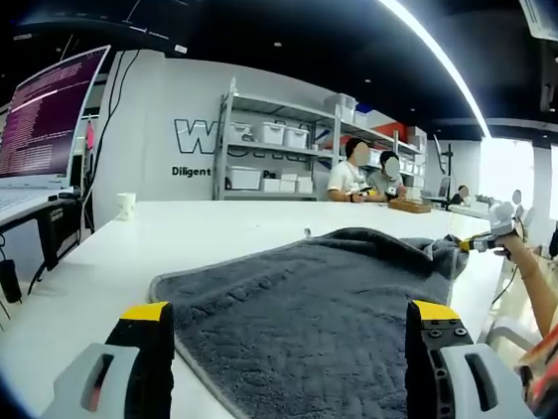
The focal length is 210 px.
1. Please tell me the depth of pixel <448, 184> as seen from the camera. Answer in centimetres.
~168 cm
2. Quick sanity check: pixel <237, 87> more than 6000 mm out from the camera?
No
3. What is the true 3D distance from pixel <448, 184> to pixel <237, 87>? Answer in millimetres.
~2951 mm
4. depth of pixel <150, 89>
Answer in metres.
~2.01 m
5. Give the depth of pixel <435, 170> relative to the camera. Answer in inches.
~187 in
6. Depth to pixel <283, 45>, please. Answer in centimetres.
~211 cm
